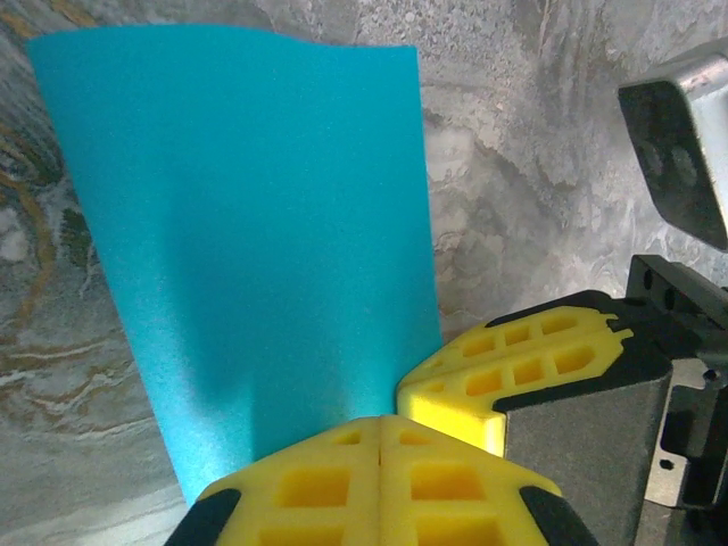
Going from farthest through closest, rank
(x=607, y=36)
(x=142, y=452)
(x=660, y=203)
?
(x=607, y=36), (x=660, y=203), (x=142, y=452)

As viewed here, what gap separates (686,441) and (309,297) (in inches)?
3.86

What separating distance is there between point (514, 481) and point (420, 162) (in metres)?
0.086

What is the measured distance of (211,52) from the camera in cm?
7.3

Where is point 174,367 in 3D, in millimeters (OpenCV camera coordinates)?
(-35, 17, 80)

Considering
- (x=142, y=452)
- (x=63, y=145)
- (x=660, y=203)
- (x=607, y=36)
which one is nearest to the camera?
(x=63, y=145)

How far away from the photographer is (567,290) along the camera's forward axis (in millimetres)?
213

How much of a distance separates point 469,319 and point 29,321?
0.414 feet

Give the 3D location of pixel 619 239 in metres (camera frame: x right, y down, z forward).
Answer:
(0.141, -0.019, 0.251)

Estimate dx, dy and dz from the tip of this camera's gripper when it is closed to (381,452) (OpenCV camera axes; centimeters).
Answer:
(0.1, -0.5, -1.9)

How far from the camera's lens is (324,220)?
0.100m

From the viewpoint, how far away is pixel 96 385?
7.9 cm

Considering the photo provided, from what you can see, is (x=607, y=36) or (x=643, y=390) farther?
(x=607, y=36)

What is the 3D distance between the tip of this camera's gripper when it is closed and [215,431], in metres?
0.032

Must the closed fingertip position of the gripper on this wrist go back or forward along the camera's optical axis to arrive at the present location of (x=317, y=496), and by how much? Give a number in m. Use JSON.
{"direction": "back", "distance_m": 0.020}

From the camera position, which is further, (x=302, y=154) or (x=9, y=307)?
(x=302, y=154)

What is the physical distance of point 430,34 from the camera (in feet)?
0.393

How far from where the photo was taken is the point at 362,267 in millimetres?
113

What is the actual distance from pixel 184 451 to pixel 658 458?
0.108 m

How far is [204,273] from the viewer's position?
0.080m

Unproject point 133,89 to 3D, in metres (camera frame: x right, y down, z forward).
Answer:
(-0.035, -0.027, 0.066)

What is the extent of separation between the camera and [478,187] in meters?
0.148

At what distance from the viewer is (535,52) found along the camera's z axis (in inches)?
6.18

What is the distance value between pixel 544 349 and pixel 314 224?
0.232ft

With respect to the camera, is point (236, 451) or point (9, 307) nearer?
point (9, 307)

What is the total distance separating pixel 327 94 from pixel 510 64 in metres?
0.084

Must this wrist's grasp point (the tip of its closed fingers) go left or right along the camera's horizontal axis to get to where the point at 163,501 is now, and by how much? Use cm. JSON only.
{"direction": "left", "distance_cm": 4.4}
